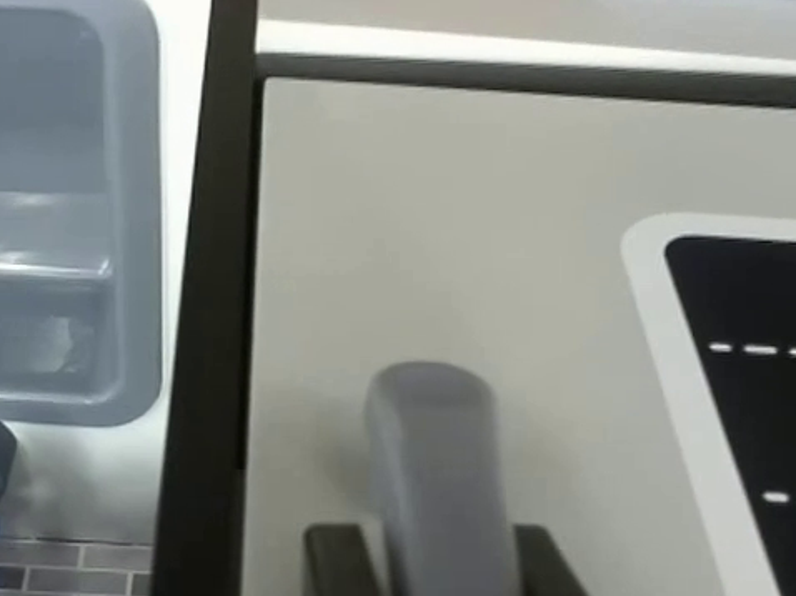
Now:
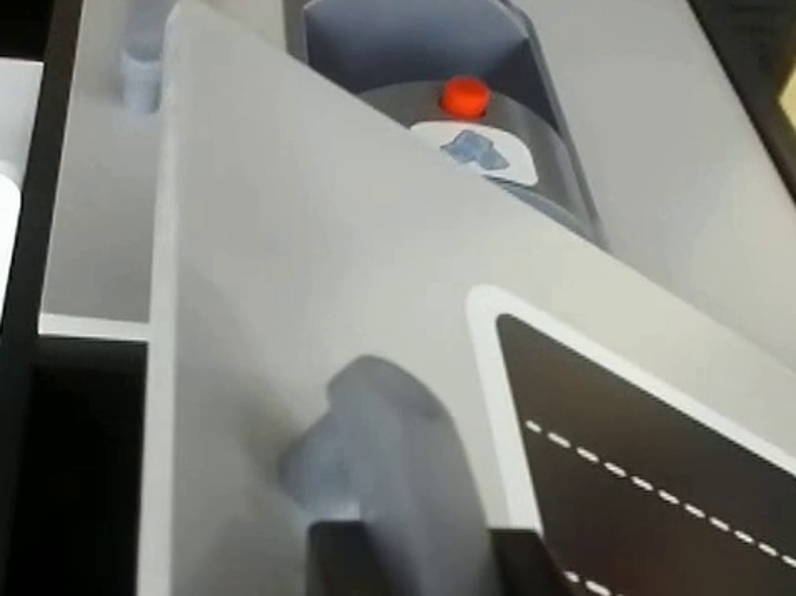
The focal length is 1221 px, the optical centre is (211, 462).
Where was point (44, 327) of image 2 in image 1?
[260, 41]
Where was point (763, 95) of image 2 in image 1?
out of view
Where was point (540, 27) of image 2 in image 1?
out of view
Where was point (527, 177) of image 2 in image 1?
out of view
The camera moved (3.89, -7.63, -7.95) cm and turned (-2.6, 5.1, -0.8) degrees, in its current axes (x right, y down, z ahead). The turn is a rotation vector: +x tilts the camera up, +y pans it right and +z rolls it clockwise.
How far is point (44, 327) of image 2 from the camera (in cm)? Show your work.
Same point in image 1: (260, 41)
Lens distortion: small
Corrected for the turn = (260, 41) rotated by (2.6, -5.1, 0.8) degrees = (158, -22)
Disparity in y = -22 - 327 = -349 px
Pixels from centre = -22 - 462 = -484 px
Depth = (focal length * move down - pixels from centre * move ahead) / disparity = (1221 * (-7.63) - (-484) * (-7.95)) / (-349) = (-9316.23 - 3847.8) / (-349) = -13164.03 / (-349) = 37.7 cm
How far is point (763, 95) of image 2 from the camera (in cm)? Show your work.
Same point in image 1: out of view, so can't triangulate
Estimated depth: about 51.5 cm
